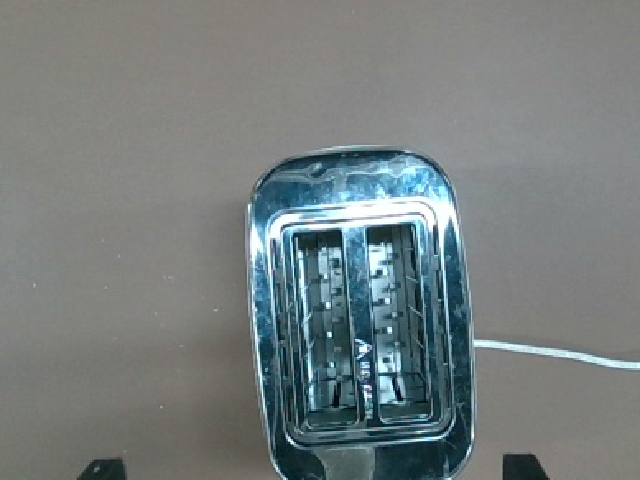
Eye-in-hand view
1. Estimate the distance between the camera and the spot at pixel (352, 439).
0.451 meters
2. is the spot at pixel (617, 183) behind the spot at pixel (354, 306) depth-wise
yes
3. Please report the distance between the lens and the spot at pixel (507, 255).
0.622 meters
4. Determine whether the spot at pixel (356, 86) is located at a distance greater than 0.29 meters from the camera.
yes
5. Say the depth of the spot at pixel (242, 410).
0.636 meters
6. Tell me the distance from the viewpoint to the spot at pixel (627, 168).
0.616 meters
